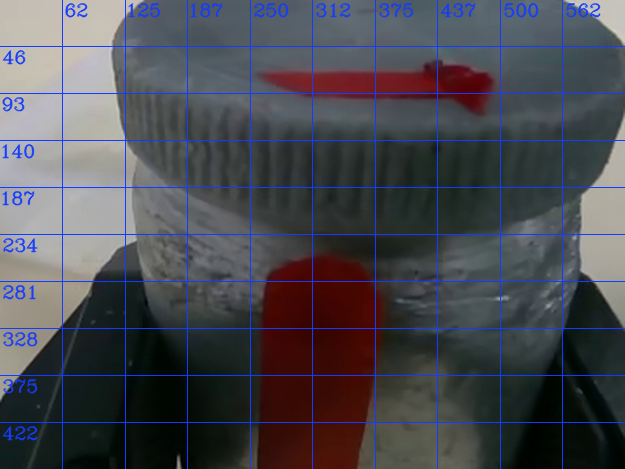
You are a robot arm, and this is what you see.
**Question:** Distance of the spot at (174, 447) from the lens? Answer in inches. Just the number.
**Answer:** 3.0

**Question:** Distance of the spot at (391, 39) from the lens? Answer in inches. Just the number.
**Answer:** 2.5

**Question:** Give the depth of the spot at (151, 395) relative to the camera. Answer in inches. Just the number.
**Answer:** 2.6

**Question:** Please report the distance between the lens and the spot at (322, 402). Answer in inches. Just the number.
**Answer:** 2.4

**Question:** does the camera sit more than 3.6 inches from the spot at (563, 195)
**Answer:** nope

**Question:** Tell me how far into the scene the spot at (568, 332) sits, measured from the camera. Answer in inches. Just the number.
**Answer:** 2.8

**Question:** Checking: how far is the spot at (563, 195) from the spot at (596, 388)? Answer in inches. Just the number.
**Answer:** 0.8

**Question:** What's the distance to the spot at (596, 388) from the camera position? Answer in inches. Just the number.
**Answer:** 2.6

